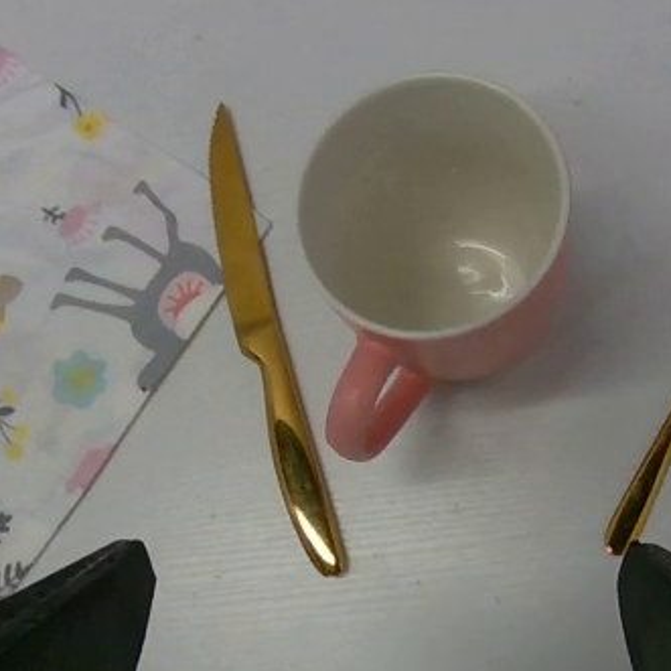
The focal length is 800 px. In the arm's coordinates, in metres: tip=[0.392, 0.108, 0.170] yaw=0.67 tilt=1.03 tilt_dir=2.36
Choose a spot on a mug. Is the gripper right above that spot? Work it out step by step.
Mug: at (432, 207)
Going straight down, the gripper lands at: (473, 567)
Offset right in the image ≈ -0.005 m
Offset up in the image ≈ 0.123 m
Image right, in the arm's axes = (cos(yaw), sin(yaw)) = (cos(0.67), sin(0.67)) = (0.784, 0.621)
Image up, in the arm's axes = (-sin(yaw), cos(yaw)) = (-0.621, 0.784)
Move = offset right × image right + offset up × image up = -0.005 × (0.784, 0.621) + 0.123 × (-0.621, 0.784) = (-0.080, 0.093) m
Target = tip + move = (0.392, 0.108) + (-0.080, 0.093) = (0.312, 0.201) m
Length of the move = √((-0.080)² + 0.093²) = 0.123 m
Lined up (within 0.02 m)? 0.123 ≥ 0.02, so no
